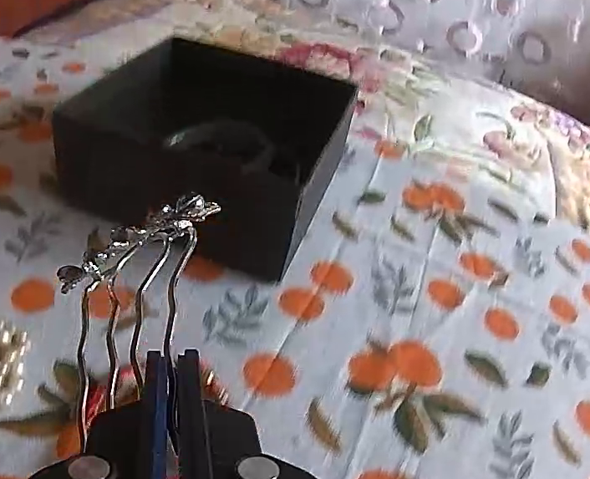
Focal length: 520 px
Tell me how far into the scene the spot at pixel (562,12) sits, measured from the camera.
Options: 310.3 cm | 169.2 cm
169.2 cm
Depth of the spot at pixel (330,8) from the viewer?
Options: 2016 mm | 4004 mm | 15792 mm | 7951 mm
2016 mm
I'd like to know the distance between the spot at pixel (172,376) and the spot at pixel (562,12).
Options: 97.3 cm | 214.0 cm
214.0 cm
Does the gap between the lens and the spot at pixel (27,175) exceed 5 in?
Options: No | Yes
Yes
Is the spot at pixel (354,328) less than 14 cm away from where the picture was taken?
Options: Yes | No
No
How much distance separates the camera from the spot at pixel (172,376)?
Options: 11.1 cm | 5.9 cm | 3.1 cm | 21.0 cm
11.1 cm
